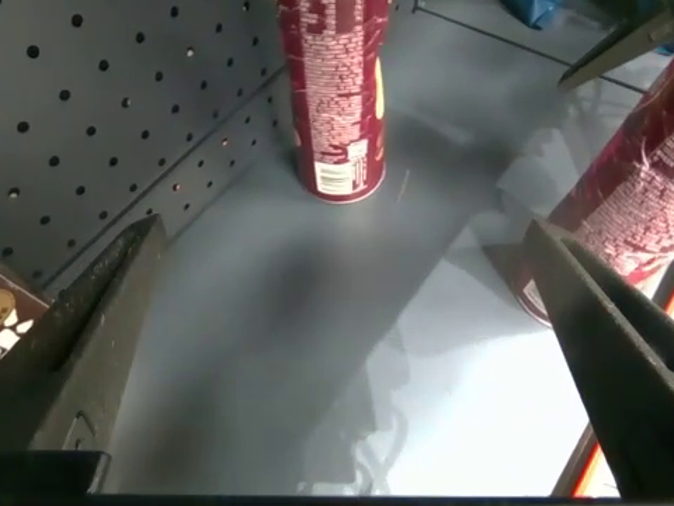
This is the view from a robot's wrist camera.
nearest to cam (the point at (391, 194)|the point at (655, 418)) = the point at (655, 418)
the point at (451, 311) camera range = 12.1 inches
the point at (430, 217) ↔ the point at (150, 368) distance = 8.5 inches
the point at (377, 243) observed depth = 13.0 inches
